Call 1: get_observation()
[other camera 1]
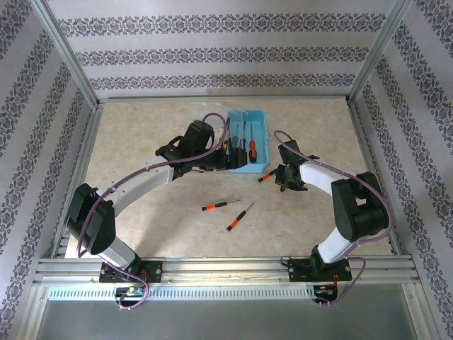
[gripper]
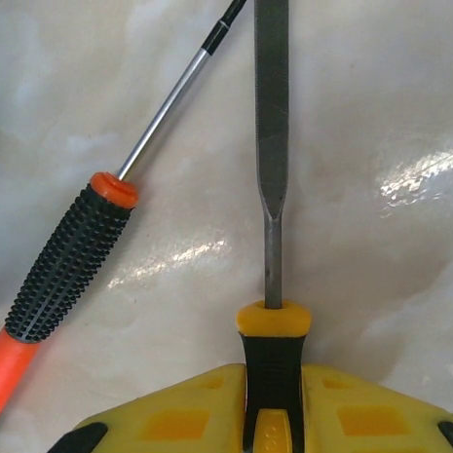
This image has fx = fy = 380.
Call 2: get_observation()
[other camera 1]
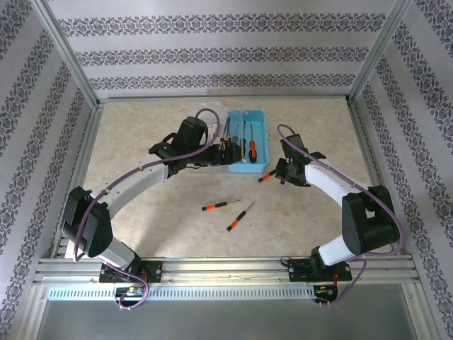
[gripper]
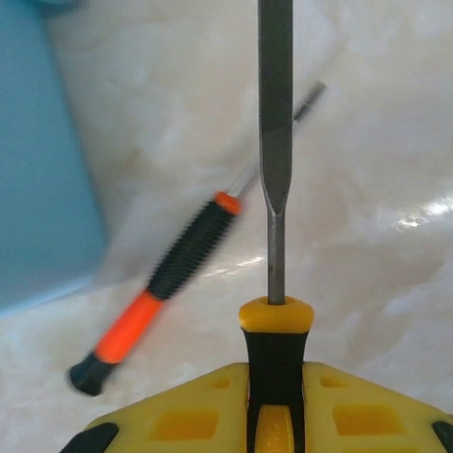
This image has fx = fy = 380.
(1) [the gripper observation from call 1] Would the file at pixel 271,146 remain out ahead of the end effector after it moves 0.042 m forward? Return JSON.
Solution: {"value": false}
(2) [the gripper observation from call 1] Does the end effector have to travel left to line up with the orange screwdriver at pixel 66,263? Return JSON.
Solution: {"value": true}
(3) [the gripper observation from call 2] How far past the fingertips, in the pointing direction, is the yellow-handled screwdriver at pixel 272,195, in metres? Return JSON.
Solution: {"value_m": 0.012}
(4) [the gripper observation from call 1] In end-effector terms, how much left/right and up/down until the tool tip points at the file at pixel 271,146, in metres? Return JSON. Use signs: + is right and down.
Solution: {"right_m": 0.000, "down_m": -0.053}
